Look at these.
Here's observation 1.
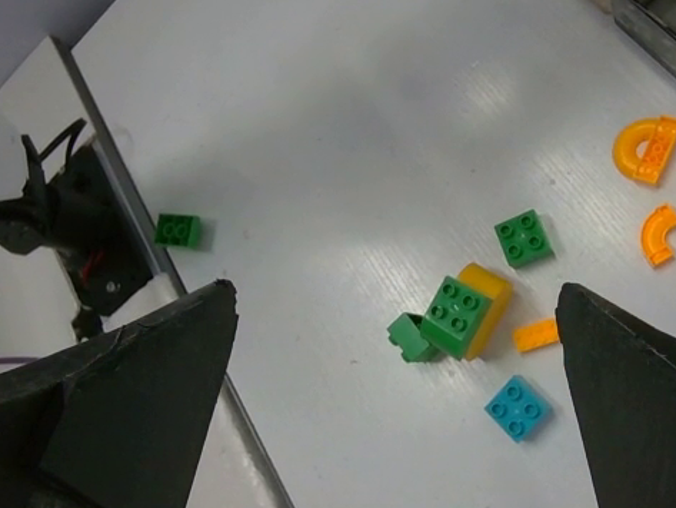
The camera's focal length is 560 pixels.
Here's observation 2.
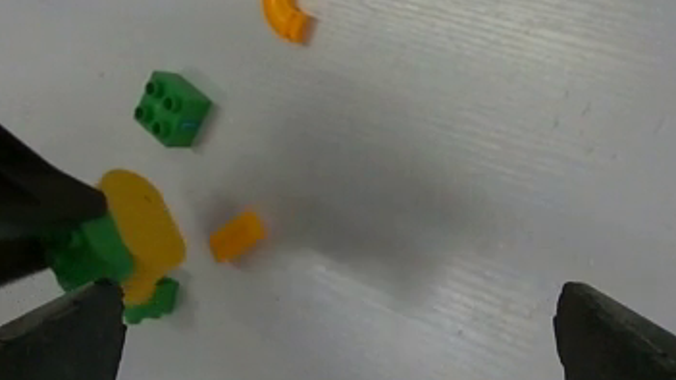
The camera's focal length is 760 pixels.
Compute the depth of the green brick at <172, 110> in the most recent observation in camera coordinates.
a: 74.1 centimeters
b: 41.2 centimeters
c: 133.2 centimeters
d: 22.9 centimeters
b
